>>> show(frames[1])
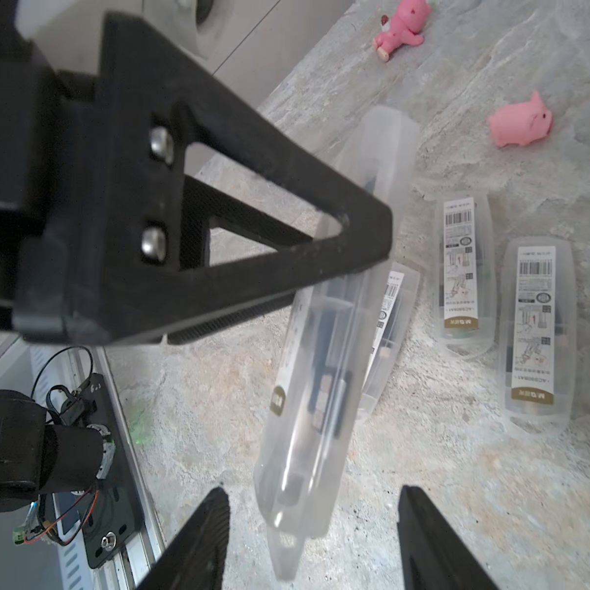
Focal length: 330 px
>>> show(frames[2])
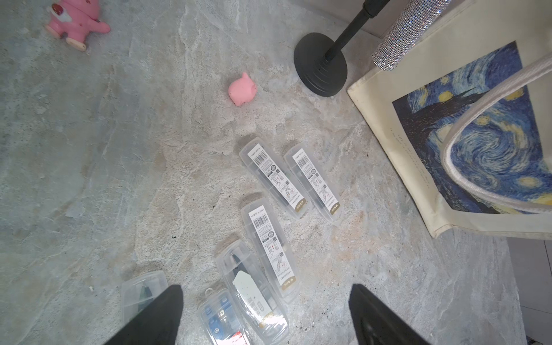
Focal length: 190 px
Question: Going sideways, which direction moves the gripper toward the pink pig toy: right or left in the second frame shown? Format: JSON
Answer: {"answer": "left"}

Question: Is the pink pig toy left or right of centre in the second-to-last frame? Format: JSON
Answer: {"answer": "right"}

